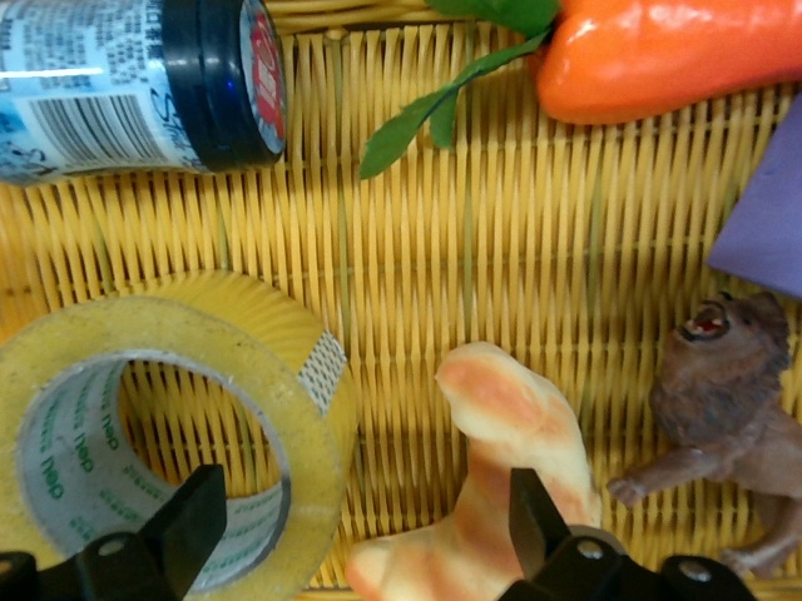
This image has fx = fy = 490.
Prompt: From the gripper's fingertips, which is farther away: the toy lion at column 714, row 401 or the purple block at column 758, row 243?
A) the toy lion
B) the purple block
Response: B

Prompt: Which sideways direction is toward the tape at column 77, row 485 for the gripper, left or right?
A) left
B) right
Response: A

Prompt: Looking at this wrist camera image, in which direction, left or right, would the yellow basket at column 553, row 241 have to be shifted to sit in line with the gripper?
A) left
B) right
Response: A

Prompt: The tape at column 77, row 485 won't move. To reach it, does the yellow basket at column 553, row 241 go up or down in the image?
A) up
B) down
Response: B

